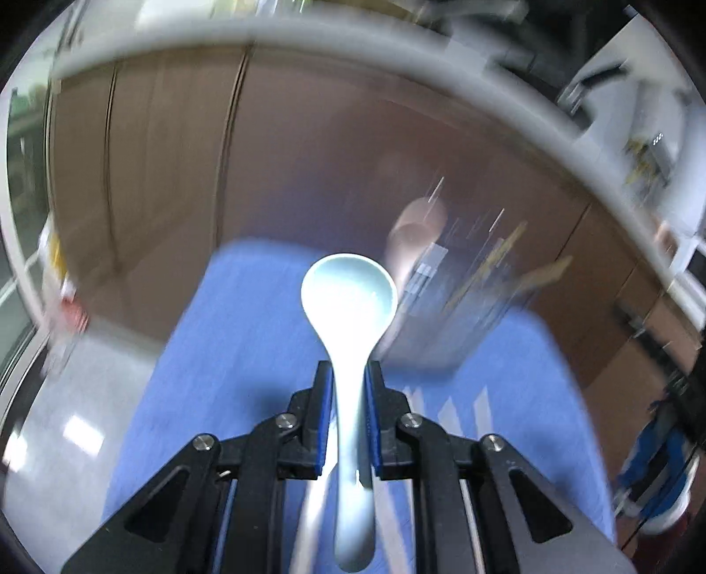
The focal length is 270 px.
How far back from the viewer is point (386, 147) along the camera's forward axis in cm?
30.1

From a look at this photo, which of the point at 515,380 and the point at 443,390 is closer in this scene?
the point at 443,390

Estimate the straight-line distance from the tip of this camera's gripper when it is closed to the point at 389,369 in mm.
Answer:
149

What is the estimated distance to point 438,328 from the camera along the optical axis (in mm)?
238

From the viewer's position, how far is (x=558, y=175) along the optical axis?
11.38 inches

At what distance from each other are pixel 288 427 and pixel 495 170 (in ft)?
1.26

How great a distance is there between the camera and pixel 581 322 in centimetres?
47.6

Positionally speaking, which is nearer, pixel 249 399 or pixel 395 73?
pixel 249 399

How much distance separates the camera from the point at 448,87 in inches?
9.45

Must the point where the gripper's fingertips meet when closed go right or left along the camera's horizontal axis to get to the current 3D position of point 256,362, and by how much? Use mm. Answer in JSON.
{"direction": "left", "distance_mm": 84}

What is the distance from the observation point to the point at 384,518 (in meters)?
0.15

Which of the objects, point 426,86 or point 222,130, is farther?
point 222,130

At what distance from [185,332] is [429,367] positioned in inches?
9.98

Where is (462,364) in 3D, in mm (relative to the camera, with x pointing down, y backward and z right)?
(82, -304, 138)

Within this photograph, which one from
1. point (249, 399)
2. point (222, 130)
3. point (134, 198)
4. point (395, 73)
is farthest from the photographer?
point (134, 198)

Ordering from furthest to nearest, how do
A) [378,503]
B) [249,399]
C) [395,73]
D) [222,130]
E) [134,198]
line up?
[134,198] → [222,130] → [395,73] → [249,399] → [378,503]

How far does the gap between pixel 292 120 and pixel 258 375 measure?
0.29 meters

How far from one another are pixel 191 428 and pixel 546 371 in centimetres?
47.3

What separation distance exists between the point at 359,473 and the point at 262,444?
0.04 meters

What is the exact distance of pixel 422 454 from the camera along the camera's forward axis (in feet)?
0.21

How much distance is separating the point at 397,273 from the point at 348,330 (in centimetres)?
9.6

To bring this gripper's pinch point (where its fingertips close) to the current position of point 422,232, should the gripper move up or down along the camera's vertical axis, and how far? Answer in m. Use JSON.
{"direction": "up", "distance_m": 0.091}

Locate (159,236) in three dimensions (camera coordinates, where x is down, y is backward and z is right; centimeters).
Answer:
(-10.7, -38.2, -33.6)

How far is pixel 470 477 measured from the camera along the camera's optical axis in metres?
0.06

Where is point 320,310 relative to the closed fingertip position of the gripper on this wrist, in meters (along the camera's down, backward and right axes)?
(-0.028, -0.005, -0.014)

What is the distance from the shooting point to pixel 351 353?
123 mm

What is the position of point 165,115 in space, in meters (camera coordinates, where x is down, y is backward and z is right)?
(-0.262, -0.256, -0.266)
